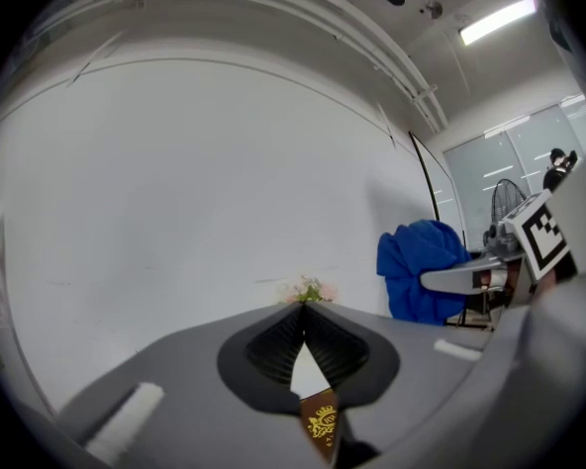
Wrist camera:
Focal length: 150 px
[INFO] distant one of the cloth at (420,268), the spot at (330,236): The spot at (330,236)
[INFO] the cloth at (420,268) distance from the spot at (353,224): 21 inches
[INFO] depth to the spot at (215,218): 16 inches
